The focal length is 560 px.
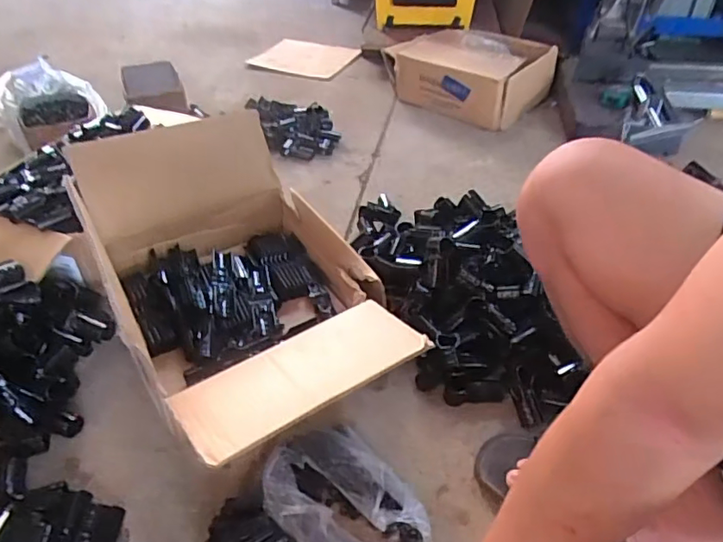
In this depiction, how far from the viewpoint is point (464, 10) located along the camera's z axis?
1.798m

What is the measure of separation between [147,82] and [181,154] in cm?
83.9

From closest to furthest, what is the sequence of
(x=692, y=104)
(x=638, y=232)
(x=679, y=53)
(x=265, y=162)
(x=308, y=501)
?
(x=638, y=232), (x=308, y=501), (x=265, y=162), (x=692, y=104), (x=679, y=53)

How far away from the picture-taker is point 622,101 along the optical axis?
137.9cm

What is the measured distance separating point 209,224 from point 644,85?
1119 millimetres

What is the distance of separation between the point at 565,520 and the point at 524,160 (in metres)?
1.023

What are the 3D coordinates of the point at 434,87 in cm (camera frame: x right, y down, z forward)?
(18.9, -47.6, 145.0)

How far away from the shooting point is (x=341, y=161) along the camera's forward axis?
51.47 inches

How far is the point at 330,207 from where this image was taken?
116.9 centimetres

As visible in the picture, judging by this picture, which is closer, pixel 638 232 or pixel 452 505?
pixel 638 232

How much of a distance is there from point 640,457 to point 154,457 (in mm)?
615

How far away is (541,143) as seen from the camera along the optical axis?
1370 mm

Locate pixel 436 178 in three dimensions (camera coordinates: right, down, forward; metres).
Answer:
(0.167, -0.205, 1.232)

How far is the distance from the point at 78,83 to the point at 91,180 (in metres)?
0.892

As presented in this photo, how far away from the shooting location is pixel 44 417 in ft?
2.516

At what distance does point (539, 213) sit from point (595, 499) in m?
0.246

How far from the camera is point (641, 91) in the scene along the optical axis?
53.87 inches

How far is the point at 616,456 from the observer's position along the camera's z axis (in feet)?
1.162

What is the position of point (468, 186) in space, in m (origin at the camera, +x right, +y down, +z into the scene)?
(0.232, -0.183, 1.216)

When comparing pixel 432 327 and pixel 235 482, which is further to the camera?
pixel 432 327

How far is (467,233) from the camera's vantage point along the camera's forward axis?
3.041ft

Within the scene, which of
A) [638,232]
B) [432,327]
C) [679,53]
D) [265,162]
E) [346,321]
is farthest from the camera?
[679,53]
